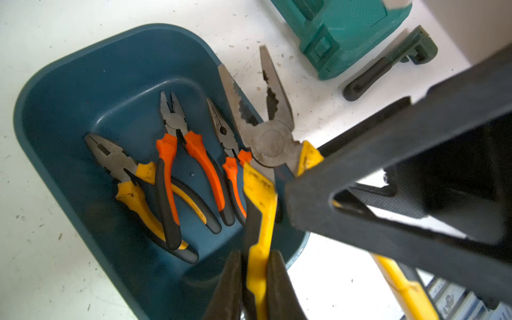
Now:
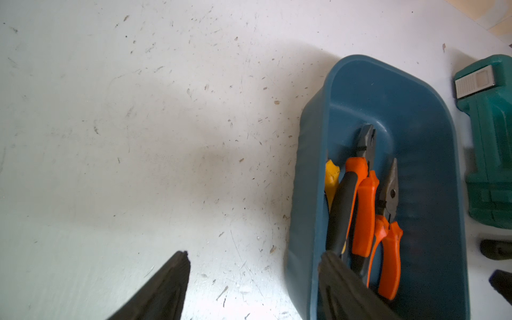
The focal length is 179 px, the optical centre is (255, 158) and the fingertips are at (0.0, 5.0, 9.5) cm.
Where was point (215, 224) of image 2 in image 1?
[76, 306]
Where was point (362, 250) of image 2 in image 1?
[220, 205]
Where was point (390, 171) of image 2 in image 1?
[210, 113]
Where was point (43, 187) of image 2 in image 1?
out of view
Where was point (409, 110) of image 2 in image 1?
[170, 52]
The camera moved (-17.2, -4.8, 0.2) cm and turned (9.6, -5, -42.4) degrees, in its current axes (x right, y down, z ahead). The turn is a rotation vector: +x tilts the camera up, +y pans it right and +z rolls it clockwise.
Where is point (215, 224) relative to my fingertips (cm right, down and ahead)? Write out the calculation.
Same point in image 1: (76, 306)
Lens distortion: small
With the camera's turn undone = (76, 306) rotated by (-9.6, 5, 42.4) degrees = (31, 179)
Parallax in x = 31 - 215 = -184 px
Pixels from centre = 31 - 255 = -224 px
Depth = (focal length × move right - pixels from centre × move ahead) / parallax = (179 × (-17.2) - (-224) × 0.2) / (-184) = (-3078.8 - (-44.8)) / (-184) = -3034 / (-184) = 16.5 cm
Right of the camera ≈ -3.7 cm
Down from the camera ≈ 5.7 cm
Offset = (right, down, depth) - fingertips = (-3.7, 5.7, 16.5) - (0.0, 5.0, 9.5) = (-3.7, 0.7, 7.0) cm
Is that point where the fingertips would close? no
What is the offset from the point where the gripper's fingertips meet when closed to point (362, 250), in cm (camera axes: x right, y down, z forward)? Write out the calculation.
Same point in image 1: (220, 205)
Lens distortion: small
With the camera's turn undone = (220, 205) rotated by (-9.6, 5, 42.4) degrees = (200, 203)
Parallax in x = 200 - 362 = -162 px
Pixels from centre = 200 - 255 = -55 px
Depth = (focal length × move right - pixels from centre × move ahead) / parallax = (179 × (-17.2) - (-55) × 0.2) / (-162) = (-3078.8 - (-11)) / (-162) = -3067.8 / (-162) = 18.9 cm
Right of the camera ≈ 11.4 cm
Down from the camera ≈ 9.2 cm
Offset = (right, down, depth) - fingertips = (11.4, 9.2, 18.9) - (0.0, 5.0, 9.5) = (11.4, 4.2, 9.4) cm
Is that point where the fingertips would close? no
